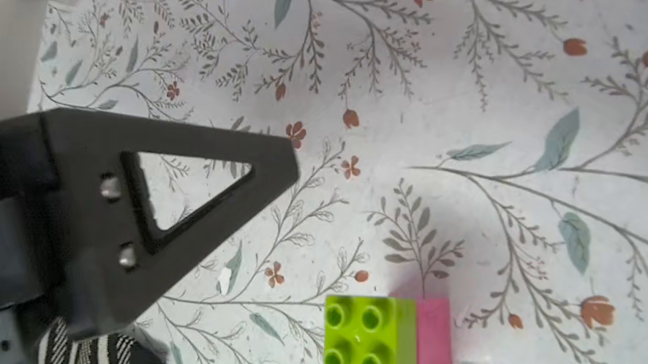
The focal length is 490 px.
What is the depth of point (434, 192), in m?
0.243
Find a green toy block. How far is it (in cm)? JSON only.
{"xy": [372, 326], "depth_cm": 18.6}
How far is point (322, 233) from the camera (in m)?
0.279
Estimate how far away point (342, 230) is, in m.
0.271
